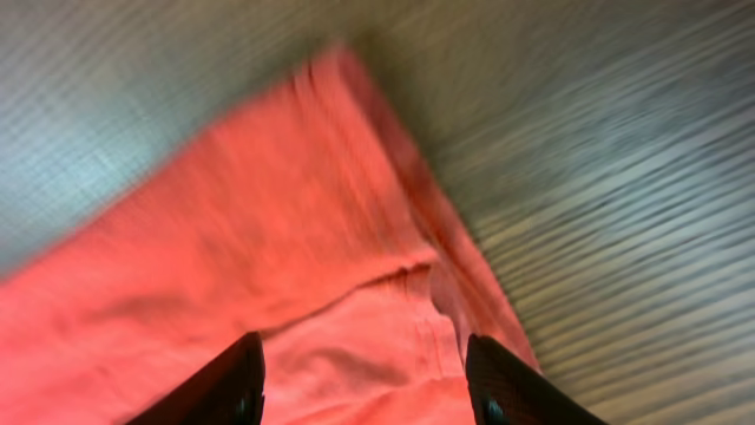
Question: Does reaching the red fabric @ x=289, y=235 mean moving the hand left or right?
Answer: left

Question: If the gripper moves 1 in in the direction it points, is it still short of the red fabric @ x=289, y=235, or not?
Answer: yes

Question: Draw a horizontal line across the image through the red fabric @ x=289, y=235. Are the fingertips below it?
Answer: yes

